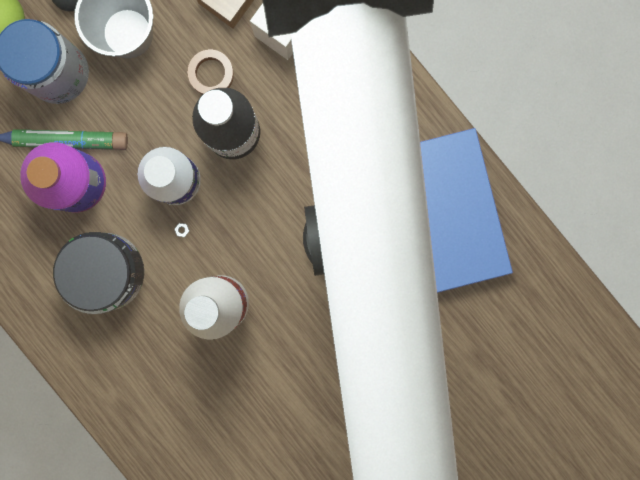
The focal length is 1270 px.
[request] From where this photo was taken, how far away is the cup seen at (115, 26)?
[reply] 4.5 feet
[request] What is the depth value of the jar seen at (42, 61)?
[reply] 4.0 feet
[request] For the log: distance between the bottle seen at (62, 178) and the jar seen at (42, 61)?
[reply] 0.4 feet
